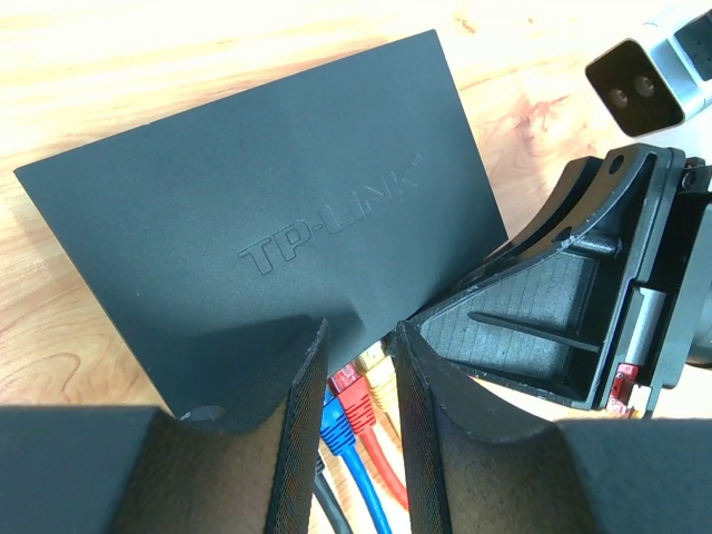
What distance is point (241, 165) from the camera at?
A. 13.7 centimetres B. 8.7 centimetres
A. 13.7 centimetres
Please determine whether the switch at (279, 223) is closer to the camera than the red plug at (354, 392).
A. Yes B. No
A. Yes
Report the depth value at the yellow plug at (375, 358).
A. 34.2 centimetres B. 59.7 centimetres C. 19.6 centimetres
C. 19.6 centimetres
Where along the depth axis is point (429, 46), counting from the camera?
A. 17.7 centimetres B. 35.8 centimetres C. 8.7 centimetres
A. 17.7 centimetres
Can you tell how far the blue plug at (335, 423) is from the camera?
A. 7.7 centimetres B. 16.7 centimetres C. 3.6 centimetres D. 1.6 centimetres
B. 16.7 centimetres
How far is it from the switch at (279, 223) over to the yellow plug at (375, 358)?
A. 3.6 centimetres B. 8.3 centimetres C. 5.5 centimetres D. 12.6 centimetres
B. 8.3 centimetres
